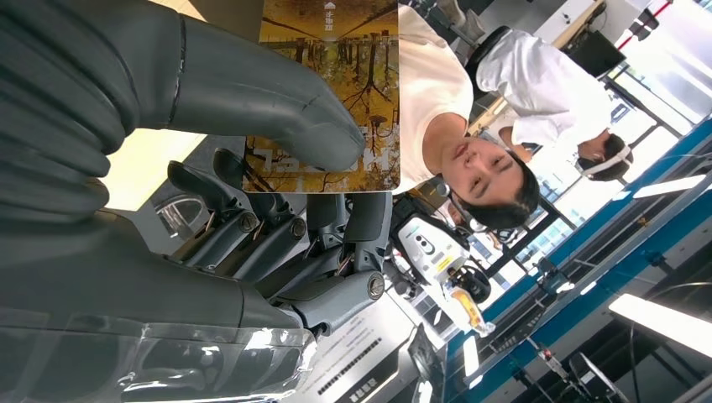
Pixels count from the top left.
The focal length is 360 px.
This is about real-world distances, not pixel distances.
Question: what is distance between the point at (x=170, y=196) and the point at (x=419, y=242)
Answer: Roughly 1.44 m in a straight line.

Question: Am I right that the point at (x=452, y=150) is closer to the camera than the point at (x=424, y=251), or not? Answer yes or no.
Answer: yes

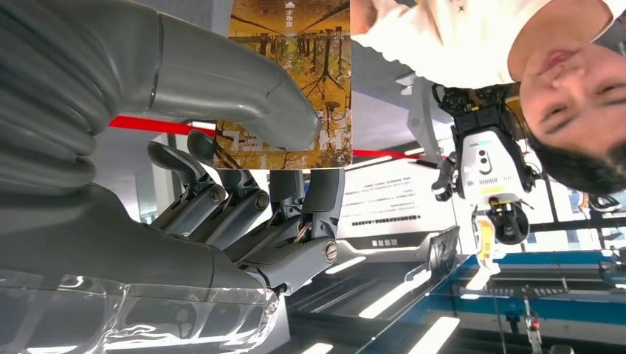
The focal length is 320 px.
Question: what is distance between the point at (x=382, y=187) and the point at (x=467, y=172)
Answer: Roughly 5.74 m in a straight line.

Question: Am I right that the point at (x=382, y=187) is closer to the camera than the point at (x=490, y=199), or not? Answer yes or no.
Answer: no

